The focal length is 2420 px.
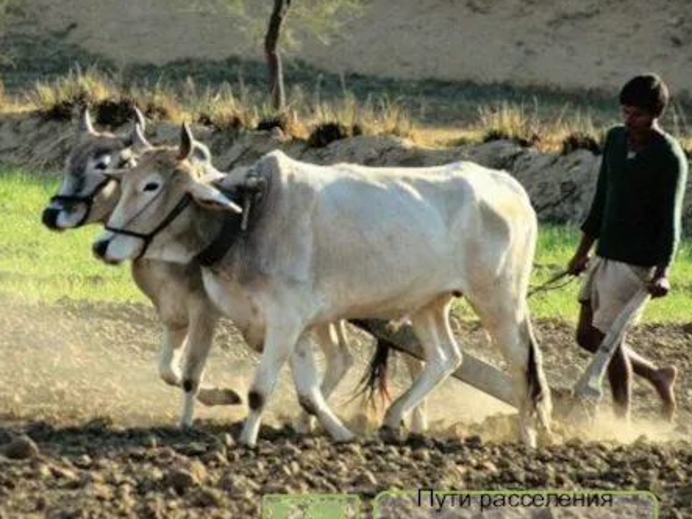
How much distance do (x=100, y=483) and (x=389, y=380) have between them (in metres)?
4.89

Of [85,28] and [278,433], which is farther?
[85,28]

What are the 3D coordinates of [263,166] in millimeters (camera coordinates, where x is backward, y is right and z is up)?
(-12139, -415, 466)

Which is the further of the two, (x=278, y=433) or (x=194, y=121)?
(x=194, y=121)

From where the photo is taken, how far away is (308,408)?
12.0 m

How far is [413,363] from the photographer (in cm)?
1347

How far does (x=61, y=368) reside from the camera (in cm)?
1449

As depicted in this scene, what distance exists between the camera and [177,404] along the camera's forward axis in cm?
1373

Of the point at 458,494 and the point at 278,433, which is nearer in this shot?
the point at 458,494

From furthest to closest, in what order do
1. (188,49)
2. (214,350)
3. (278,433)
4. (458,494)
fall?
1. (188,49)
2. (214,350)
3. (278,433)
4. (458,494)

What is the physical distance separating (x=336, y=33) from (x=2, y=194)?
27.7m

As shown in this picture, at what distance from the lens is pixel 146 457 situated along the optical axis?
11023 millimetres

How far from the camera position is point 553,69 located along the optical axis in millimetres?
49459

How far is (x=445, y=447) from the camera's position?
11847 mm

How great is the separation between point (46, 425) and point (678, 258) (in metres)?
11.0

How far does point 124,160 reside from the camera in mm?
12777

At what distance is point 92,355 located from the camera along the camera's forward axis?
1492 centimetres

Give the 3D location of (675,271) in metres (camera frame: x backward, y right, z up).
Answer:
(-21.17, 2.87, -0.10)

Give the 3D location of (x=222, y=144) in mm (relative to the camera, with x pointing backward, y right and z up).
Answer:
(-28438, -1450, 1349)

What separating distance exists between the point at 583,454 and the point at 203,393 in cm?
218

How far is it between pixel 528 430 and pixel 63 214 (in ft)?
8.85

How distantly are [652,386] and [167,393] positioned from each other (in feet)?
10.1

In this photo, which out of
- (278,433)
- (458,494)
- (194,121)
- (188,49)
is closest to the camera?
(458,494)
